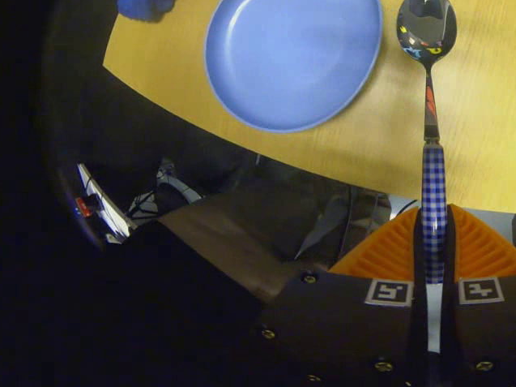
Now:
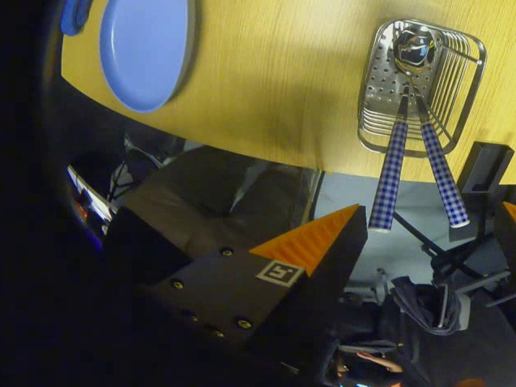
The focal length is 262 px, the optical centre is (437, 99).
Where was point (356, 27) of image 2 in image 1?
out of view
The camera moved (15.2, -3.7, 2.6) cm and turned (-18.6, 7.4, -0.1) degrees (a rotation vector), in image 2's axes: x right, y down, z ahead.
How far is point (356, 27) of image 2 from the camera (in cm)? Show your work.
In image 1: out of view, so can't triangulate
Depth ≈ 24.0 cm
